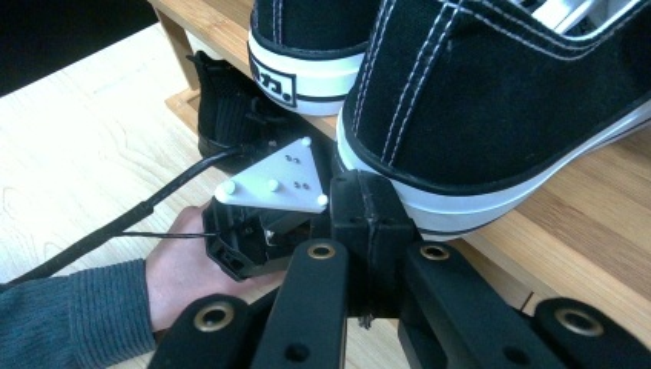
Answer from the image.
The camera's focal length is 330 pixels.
### Could you estimate how much farther the point at (25,157) is from the camera than the point at (206,339)?
Estimated 332 mm.

### Could you estimate how much farther the point at (200,62) is from the camera than the point at (544,74)?
Estimated 191 mm.

### Could you estimate how much farther the point at (66,105) is from the camera than the point at (588,163)?
Estimated 280 mm.

### distance from camera to the point at (270,132)?
250 mm.

